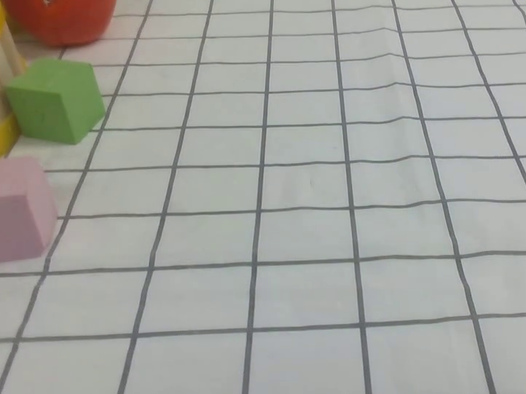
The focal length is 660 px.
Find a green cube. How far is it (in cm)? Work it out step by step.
Pixel: (55, 100)
Opposite edges: (42, 59), (69, 143)
Size in pixels = sqrt((69 - 42)**2 + (143 - 59)**2) = 88 px
Real size ~ 5.3 cm
Distance = focal length * real size / size in pixels = 660 * 5.3 / 88 = 39.8 cm
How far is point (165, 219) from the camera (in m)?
0.338
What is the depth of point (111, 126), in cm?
40.2
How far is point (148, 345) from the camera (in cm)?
27.8
